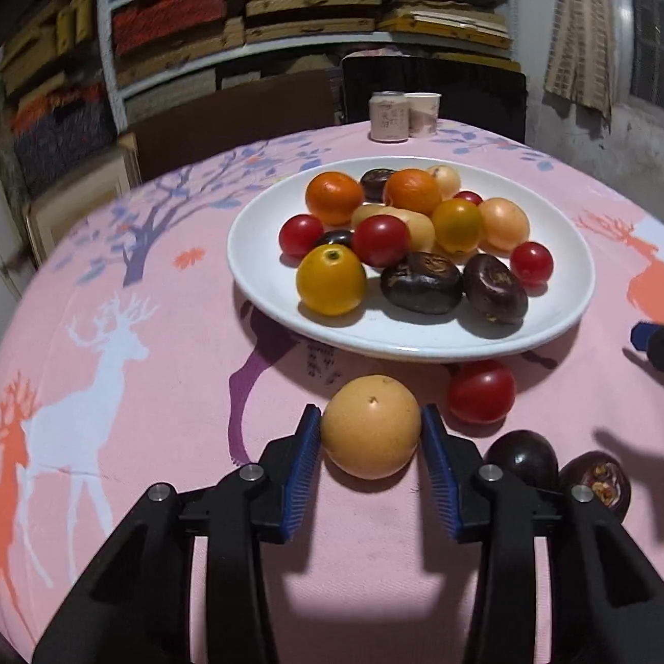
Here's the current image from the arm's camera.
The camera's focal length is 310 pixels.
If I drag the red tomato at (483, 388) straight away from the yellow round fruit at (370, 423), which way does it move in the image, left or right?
Right

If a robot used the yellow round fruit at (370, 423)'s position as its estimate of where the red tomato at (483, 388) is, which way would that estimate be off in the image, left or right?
Left

